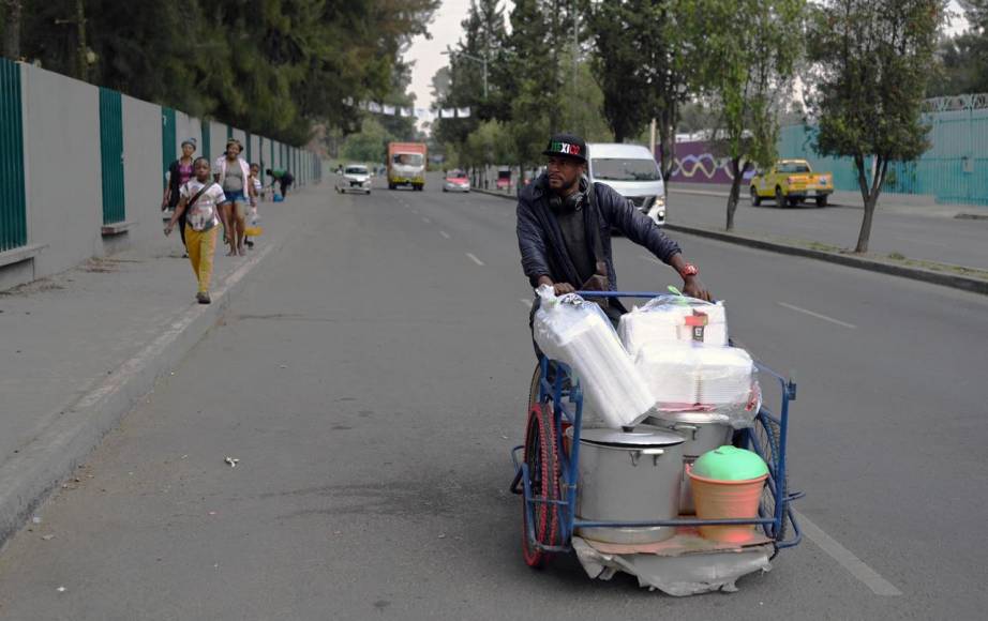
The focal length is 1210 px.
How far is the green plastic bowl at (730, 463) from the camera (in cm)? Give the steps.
Opposite edges: (691, 467), (768, 467)
Actual span: about 28.9 cm
Apparent span = 768 - 691 = 77 px
Depth = focal length * actual span / apparent span = 1210 * 28.9 / 77 = 454.1 cm
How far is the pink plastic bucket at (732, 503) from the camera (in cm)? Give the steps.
Opposite edges: (689, 479), (766, 479)
Actual span: about 28.7 cm
Apparent span = 766 - 689 = 77 px
Depth = focal length * actual span / apparent span = 1210 * 28.7 / 77 = 451.0 cm
